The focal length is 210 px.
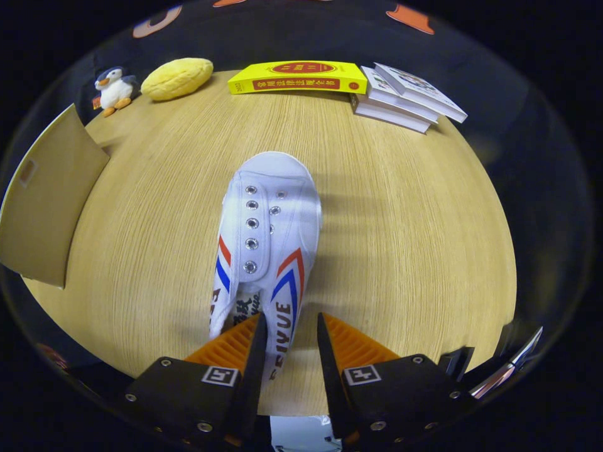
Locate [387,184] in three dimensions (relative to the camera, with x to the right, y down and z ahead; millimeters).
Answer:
(104, -58, 229)

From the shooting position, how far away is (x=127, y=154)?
22.8 cm

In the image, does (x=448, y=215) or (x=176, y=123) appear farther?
(x=176, y=123)

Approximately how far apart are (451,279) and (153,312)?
0.327m

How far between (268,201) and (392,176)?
0.576 feet

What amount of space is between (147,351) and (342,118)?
0.434m

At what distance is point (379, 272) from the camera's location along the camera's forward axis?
0.612 ft

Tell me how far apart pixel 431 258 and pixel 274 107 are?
0.332 m

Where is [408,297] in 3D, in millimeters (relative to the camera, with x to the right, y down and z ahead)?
(110, 82, 179)

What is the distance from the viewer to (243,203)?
13.7 centimetres

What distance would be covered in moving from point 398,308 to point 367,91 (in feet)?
1.205

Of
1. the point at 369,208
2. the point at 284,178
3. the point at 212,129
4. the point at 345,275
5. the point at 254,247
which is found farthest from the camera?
the point at 212,129

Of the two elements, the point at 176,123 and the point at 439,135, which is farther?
the point at 439,135

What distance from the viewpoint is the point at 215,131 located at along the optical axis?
248 millimetres

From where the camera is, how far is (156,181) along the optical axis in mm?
209

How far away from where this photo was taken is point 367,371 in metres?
0.063

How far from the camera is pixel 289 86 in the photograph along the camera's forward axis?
28.2 cm

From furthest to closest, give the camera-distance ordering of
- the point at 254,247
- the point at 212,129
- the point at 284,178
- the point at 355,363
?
the point at 212,129
the point at 284,178
the point at 254,247
the point at 355,363

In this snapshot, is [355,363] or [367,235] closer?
[355,363]

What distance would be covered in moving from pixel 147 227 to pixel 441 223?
0.347 meters

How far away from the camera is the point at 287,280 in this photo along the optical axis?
4.89 inches

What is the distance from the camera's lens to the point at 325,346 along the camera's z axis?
4.00 inches

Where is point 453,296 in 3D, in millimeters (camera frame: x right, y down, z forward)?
(182, 92, 181)
